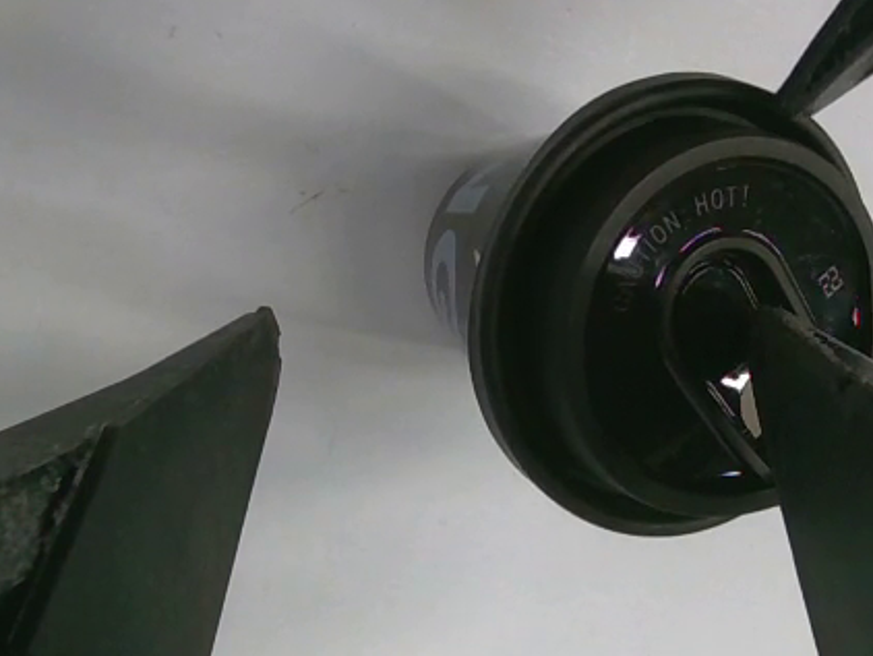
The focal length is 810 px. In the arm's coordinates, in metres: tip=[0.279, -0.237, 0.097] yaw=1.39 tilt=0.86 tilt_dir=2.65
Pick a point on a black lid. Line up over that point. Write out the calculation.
Black lid: at (586, 396)
Spot straight below the gripper: (510, 332)
Gap right in the image ≈ 0.008 m
Gap up in the image ≈ -0.009 m
Image right, in the arm's axes = (cos(yaw), sin(yaw)) = (cos(1.39), sin(1.39)) = (0.180, 0.984)
Image up, in the arm's axes = (-sin(yaw), cos(yaw)) = (-0.984, 0.180)
Move = gap right × image right + gap up × image up = 0.008 × (0.180, 0.984) + (-0.009) × (-0.984, 0.180) = (0.010, 0.006) m
Goal = tip + move = (0.279, -0.237) + (0.010, 0.006) = (0.289, -0.231) m
Length of the move = √(0.010² + 0.006²) = 0.012 m
Lined up already (within 0.02 m)? 0.012 < 0.02, so yes
